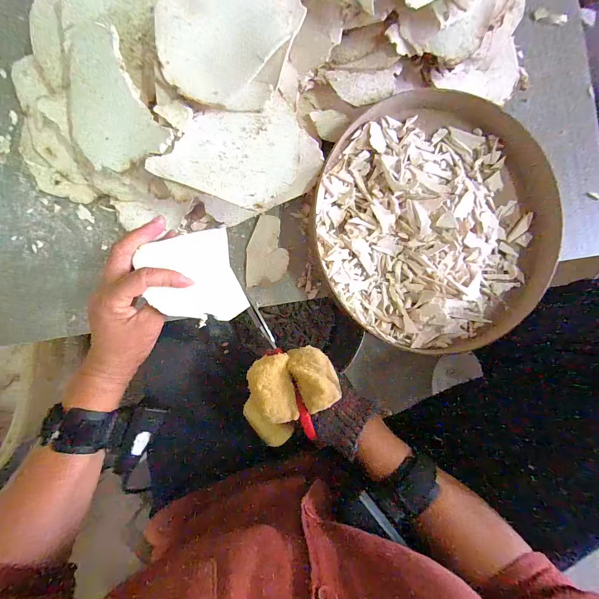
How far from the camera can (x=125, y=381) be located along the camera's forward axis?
286mm

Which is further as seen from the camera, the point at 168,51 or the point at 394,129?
the point at 394,129

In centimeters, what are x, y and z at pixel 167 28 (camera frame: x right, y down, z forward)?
(-11.8, -24.2, 27.3)

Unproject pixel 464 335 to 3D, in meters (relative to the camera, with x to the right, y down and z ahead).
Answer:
(0.211, 0.046, 0.390)

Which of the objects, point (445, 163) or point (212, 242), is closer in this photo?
point (212, 242)

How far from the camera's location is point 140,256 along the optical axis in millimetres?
289

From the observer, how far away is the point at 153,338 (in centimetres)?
29.2

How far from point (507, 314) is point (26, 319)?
581 millimetres

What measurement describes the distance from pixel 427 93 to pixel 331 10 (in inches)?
5.66

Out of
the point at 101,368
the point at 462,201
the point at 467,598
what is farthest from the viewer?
the point at 462,201

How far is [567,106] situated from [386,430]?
0.495m

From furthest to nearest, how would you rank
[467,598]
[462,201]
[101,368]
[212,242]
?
[462,201] → [212,242] → [101,368] → [467,598]

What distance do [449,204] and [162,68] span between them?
331mm

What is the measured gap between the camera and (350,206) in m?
0.371

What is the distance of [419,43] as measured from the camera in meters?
0.333

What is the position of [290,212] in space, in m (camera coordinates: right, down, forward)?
(-0.012, -0.108, 0.378)

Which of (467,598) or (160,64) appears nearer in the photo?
(467,598)

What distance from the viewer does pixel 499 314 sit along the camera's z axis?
0.391m

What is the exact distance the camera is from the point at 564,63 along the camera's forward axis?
41.7cm

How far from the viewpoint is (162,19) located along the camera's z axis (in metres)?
0.272

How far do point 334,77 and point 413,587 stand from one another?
0.470m

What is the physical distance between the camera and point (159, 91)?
0.286m

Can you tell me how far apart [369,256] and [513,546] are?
29.6 cm
